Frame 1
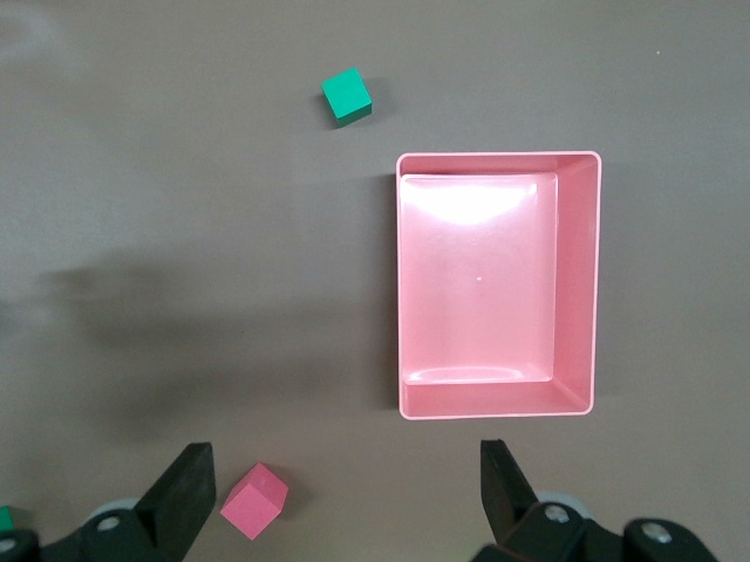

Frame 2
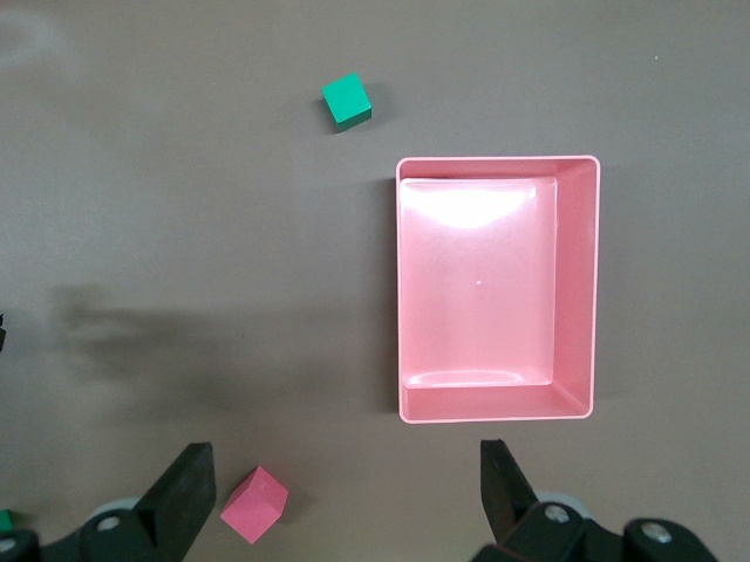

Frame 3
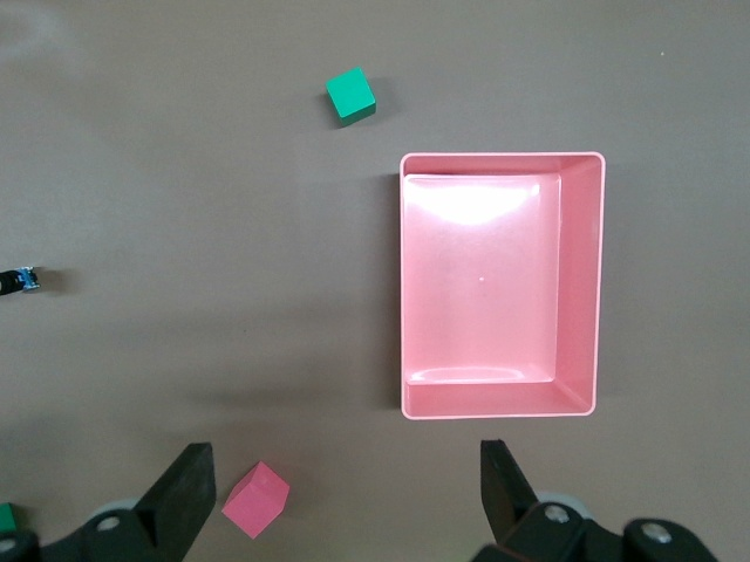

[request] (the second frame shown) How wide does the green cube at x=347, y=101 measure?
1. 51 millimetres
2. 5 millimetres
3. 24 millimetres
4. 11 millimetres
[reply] 1
